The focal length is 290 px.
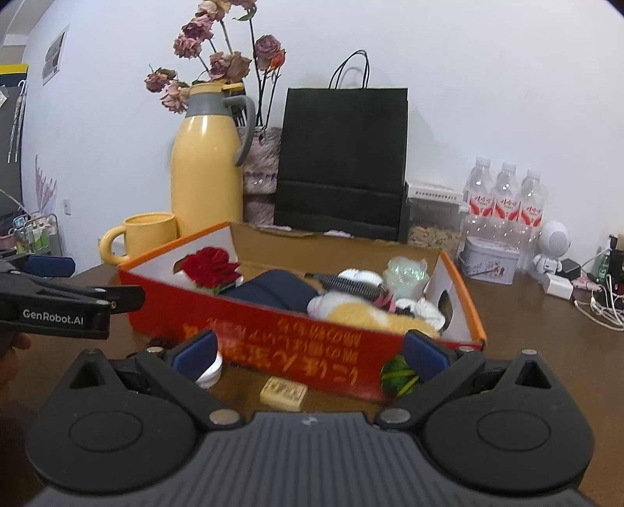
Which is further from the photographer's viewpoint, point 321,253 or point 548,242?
point 548,242

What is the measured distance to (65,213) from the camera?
3.843ft

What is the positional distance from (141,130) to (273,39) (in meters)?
0.651

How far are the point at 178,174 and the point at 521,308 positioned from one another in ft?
2.019

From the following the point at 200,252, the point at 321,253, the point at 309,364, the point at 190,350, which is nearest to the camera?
the point at 190,350

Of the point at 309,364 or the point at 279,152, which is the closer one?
the point at 309,364

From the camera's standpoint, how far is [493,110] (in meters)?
0.478

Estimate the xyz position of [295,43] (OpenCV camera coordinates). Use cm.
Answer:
(-4.1, -53.8, 57.3)

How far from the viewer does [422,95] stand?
526 millimetres

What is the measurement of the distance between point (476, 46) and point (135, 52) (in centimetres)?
112.1

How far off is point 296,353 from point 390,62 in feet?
2.059

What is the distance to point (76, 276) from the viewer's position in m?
0.370

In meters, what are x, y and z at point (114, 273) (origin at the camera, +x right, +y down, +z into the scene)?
(-0.323, 0.020, 0.399)

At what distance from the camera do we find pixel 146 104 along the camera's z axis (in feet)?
2.558

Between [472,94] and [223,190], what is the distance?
0.555 meters

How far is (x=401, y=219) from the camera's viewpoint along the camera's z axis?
1.749ft

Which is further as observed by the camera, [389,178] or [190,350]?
[389,178]

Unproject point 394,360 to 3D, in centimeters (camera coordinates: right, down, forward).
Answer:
(5.7, 6.9, 18.8)

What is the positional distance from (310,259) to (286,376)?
0.231m

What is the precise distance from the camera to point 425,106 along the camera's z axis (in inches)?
20.96

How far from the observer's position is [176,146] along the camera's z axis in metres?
0.453

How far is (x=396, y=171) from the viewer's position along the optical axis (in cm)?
49.1

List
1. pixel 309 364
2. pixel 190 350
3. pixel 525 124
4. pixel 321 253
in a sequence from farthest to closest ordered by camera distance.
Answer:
1. pixel 525 124
2. pixel 321 253
3. pixel 309 364
4. pixel 190 350
